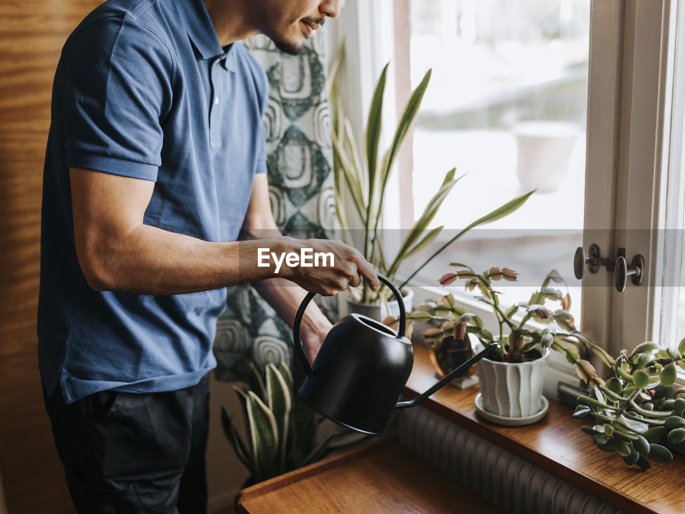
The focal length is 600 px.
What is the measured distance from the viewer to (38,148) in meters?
1.63

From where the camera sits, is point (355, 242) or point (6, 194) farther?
point (355, 242)

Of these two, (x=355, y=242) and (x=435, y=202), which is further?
(x=355, y=242)

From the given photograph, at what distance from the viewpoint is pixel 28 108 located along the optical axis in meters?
1.60

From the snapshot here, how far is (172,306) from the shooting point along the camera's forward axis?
1.24 metres

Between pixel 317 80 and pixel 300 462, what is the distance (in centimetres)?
112

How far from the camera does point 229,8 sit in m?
1.21

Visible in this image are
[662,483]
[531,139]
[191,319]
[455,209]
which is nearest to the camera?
[662,483]

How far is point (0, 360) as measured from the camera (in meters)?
1.68

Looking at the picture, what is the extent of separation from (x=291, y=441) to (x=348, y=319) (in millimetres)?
1041

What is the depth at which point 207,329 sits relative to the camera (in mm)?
1357

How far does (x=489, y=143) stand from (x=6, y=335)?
144 cm

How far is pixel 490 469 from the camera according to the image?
1.42m

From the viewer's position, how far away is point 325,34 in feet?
5.84

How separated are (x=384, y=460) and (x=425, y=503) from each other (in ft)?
0.70

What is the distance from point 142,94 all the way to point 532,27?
38.1 inches

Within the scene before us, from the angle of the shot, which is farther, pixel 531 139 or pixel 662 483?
pixel 531 139

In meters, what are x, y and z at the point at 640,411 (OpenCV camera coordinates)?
(0.53, 0.27, 1.06)

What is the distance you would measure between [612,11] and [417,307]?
0.74 m

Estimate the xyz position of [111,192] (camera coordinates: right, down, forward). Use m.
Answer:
(-0.36, -0.10, 0.95)

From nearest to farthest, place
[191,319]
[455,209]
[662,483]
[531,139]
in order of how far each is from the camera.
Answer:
[662,483] < [191,319] < [531,139] < [455,209]

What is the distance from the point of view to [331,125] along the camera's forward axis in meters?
1.79

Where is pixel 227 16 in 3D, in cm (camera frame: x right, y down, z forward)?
(-23, -48, 123)
